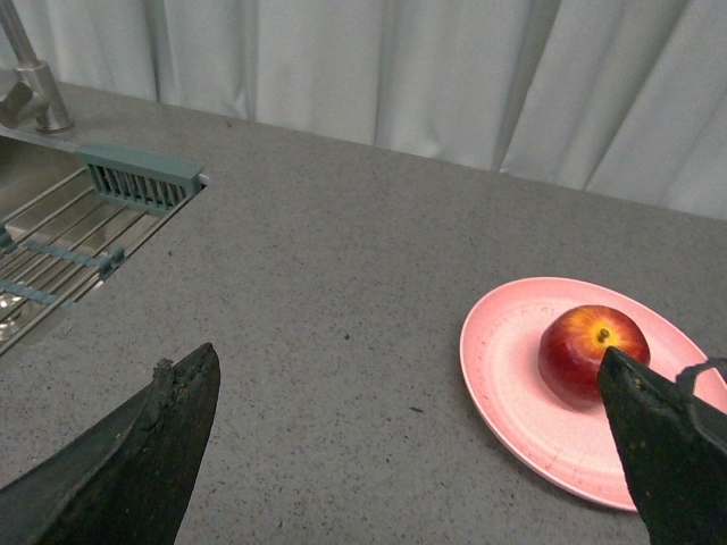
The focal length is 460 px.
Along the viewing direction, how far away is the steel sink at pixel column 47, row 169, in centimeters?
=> 68.7 centimeters
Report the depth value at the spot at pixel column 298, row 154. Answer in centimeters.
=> 68.4 centimeters
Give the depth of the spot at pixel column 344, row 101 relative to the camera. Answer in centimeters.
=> 69.3 centimeters
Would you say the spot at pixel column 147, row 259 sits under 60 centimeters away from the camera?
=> yes
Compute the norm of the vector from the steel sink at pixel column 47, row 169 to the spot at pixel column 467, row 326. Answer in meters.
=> 0.675 meters
